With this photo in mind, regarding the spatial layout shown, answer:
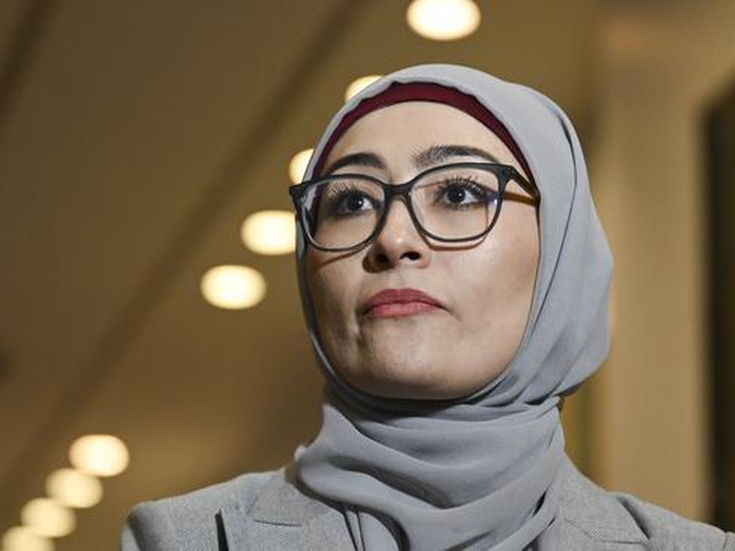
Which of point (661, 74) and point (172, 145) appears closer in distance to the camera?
point (172, 145)

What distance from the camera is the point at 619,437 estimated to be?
3.15 metres

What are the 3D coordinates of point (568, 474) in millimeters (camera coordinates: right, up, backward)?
(163, -162, -1529)

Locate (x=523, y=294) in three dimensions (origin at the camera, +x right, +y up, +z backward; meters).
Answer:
(0.12, -0.01, -1.47)

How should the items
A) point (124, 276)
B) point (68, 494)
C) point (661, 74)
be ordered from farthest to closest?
point (661, 74) > point (124, 276) > point (68, 494)

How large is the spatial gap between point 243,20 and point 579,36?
1.87 feet

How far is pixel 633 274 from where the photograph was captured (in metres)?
3.31

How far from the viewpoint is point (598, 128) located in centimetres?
322

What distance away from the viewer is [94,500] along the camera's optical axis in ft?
7.31

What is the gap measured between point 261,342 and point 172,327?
250 mm

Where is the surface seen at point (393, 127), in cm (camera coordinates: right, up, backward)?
(2, 12, -150)

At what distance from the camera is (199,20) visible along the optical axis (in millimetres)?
2850

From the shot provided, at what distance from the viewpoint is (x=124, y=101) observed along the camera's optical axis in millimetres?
2966

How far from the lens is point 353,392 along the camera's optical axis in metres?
1.47

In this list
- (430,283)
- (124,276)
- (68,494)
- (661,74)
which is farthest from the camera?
(661,74)

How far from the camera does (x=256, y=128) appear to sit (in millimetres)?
2808

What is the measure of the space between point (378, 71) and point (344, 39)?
421mm

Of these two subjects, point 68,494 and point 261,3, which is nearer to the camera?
point 68,494

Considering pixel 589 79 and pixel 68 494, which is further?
pixel 589 79

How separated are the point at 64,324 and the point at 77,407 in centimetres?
28

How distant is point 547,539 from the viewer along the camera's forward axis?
1455 mm

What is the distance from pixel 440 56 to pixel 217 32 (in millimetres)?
527

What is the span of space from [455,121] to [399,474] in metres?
0.29
